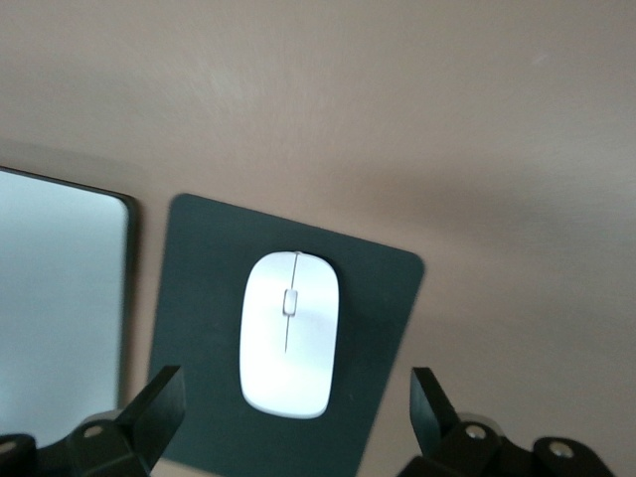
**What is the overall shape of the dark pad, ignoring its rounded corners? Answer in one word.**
Rectangular

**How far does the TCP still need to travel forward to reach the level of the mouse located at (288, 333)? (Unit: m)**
Approximately 0.062 meters.

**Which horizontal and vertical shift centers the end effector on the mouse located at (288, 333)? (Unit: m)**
0.009 meters left and 0.004 meters up should do it.

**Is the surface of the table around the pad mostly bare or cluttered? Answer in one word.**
Bare

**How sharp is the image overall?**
Slightly soft and blurry

